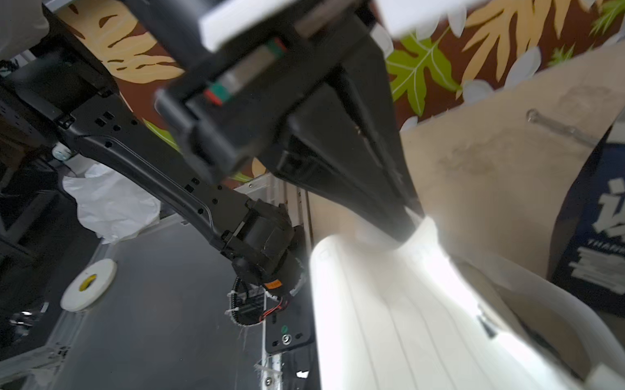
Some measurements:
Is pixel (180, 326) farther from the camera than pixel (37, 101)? yes
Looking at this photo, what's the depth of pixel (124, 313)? 21.5 inches
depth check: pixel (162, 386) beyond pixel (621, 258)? yes
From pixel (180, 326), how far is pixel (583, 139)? 27.4 inches
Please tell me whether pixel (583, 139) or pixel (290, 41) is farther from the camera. pixel (583, 139)
